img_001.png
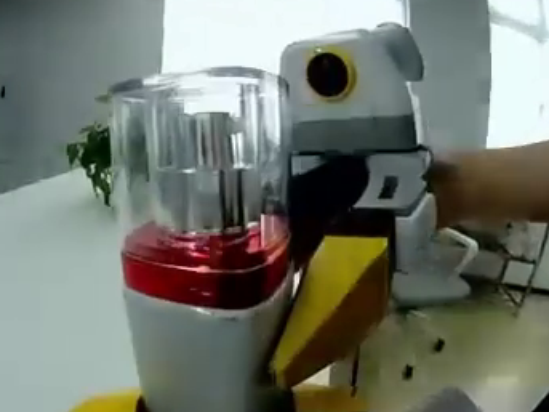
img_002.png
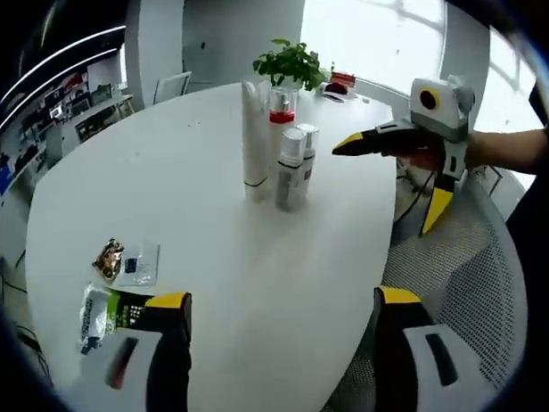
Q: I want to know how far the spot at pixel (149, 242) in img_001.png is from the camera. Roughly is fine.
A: 7 cm
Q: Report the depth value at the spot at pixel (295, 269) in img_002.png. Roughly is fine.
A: 23 cm
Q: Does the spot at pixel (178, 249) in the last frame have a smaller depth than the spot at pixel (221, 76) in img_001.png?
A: no
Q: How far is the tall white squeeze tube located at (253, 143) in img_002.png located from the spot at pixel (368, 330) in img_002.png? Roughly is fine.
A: 27 cm
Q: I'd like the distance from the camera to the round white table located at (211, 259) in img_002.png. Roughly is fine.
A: 22 cm
